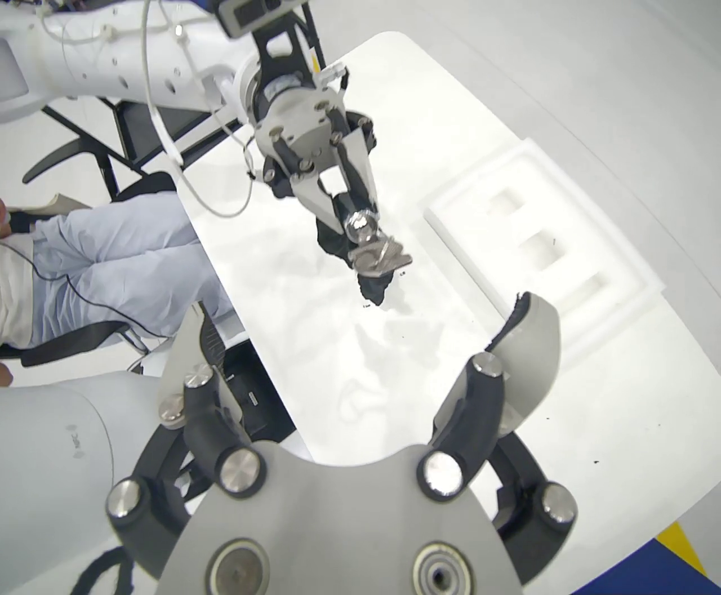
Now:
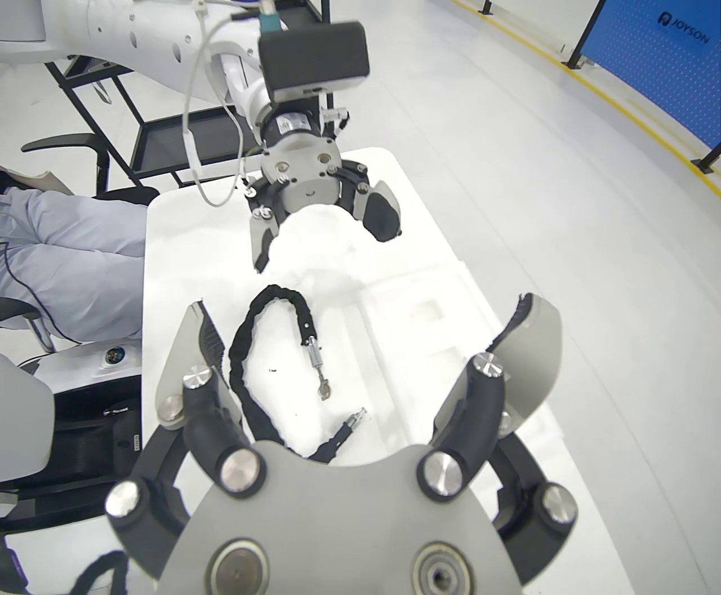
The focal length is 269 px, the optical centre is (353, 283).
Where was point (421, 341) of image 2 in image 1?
[505, 236]
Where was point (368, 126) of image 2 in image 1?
[342, 12]
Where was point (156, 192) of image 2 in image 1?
[166, 174]
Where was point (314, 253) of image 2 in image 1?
hidden
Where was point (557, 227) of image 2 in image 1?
[593, 67]
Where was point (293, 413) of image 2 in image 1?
[400, 336]
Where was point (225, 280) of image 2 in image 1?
[286, 237]
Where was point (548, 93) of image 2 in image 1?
out of view
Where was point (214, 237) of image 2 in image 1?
[255, 198]
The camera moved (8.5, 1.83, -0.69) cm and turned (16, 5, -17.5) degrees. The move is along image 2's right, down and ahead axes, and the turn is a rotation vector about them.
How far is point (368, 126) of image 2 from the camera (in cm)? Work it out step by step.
Match in image 1: (342, 12)
Lens distortion: too large to triangulate
Depth by eye ~ 167.7 cm
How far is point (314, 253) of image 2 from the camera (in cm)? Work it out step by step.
Match in image 1: hidden, so can't triangulate
Depth by eye ~ 54.3 cm
